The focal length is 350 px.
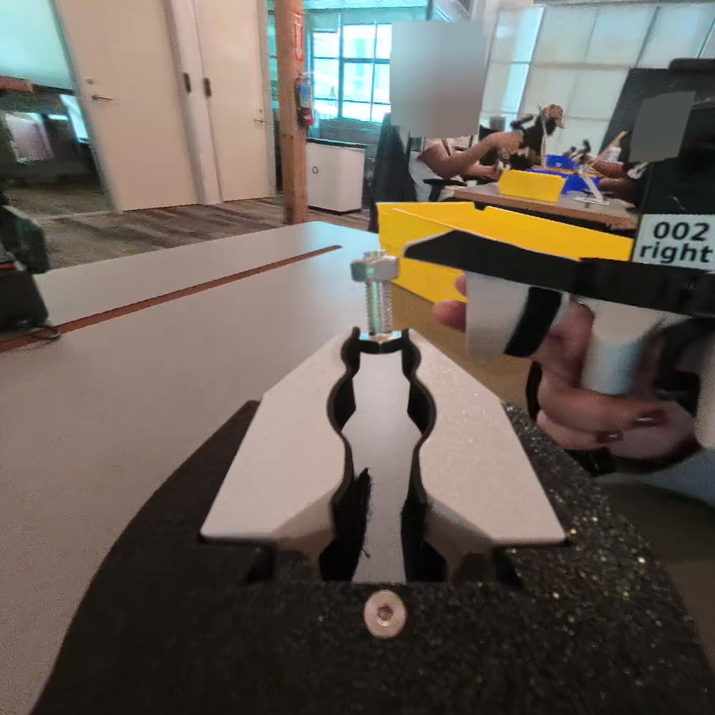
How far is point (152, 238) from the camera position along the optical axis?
2.970 metres

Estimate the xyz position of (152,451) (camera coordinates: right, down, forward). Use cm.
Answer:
(-12.5, 5.8, 22.7)

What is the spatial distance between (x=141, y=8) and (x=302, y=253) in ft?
14.072

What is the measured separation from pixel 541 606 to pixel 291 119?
396.4 centimetres

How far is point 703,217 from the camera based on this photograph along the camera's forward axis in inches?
6.76

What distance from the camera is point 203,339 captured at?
1.153 feet

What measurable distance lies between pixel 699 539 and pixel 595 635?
0.757 ft

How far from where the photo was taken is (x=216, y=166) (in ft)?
14.129

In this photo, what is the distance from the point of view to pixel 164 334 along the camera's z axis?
1.161 feet

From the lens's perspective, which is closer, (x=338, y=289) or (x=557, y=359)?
(x=557, y=359)

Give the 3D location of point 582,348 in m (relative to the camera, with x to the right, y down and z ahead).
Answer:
(0.115, -0.005, 0.173)

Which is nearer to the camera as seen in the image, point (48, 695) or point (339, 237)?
point (48, 695)

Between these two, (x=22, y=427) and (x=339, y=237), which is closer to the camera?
(x=22, y=427)

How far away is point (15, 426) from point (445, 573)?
275mm

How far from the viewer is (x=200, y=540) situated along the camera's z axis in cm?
6.4

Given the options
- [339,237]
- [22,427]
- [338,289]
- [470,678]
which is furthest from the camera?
[339,237]

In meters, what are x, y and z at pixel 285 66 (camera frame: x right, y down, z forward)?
(-0.591, -2.475, 3.140)

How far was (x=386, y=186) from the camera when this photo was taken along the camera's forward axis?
212.4 cm

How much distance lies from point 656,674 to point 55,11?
4.439 metres

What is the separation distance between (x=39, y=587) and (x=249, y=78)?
18.079ft

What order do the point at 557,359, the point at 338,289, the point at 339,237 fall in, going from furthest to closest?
the point at 339,237, the point at 338,289, the point at 557,359

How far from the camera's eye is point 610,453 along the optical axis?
0.646 ft

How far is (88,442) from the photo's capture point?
9.07 inches
